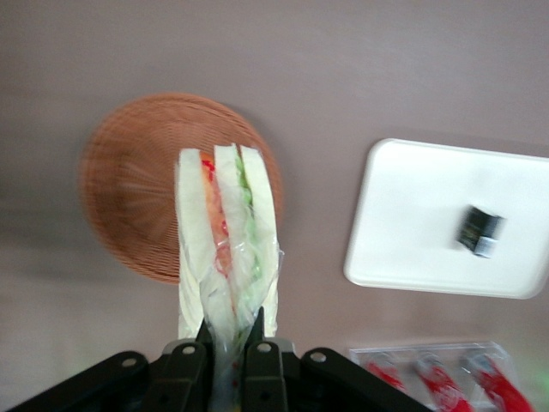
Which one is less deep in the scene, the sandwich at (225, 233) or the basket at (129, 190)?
the sandwich
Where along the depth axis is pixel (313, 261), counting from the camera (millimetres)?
601 mm
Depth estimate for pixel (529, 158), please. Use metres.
0.553 m
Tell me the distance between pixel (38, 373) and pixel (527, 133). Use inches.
39.2 in
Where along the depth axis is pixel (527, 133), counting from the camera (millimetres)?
540 mm
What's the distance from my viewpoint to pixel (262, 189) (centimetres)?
17.1 cm
